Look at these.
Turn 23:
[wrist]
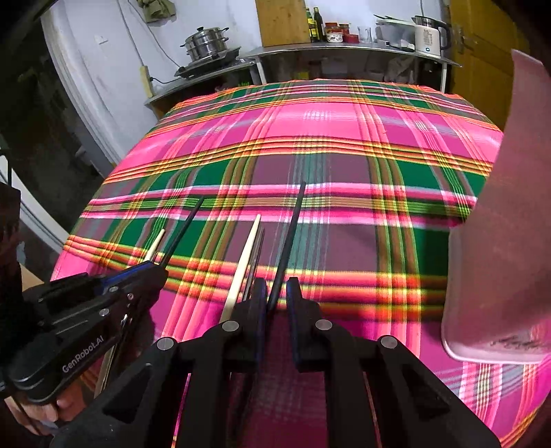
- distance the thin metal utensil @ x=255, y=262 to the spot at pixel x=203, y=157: 16cm
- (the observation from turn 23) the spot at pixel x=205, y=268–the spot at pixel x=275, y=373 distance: 9cm
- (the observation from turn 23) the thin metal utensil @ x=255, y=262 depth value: 14cm
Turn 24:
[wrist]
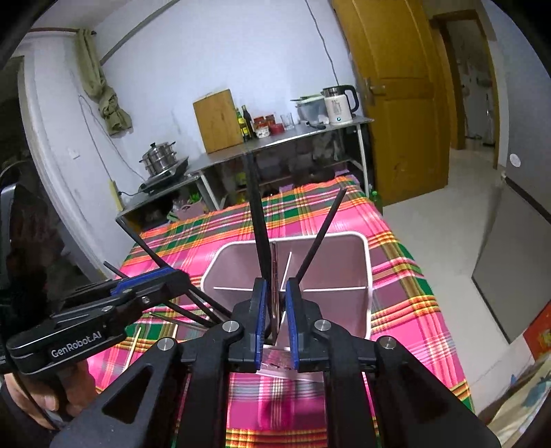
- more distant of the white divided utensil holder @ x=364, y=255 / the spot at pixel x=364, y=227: The spot at pixel x=364, y=227
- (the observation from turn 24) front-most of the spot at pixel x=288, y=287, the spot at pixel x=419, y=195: The spot at pixel x=288, y=287
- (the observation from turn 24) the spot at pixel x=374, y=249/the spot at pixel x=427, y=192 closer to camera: The spot at pixel x=374, y=249
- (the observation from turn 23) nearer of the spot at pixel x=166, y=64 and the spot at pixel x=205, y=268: The spot at pixel x=205, y=268
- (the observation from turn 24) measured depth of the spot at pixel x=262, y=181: 156cm
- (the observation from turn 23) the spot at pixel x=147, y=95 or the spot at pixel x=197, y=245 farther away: The spot at pixel x=147, y=95
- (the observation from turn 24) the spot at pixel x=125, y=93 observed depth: 114cm
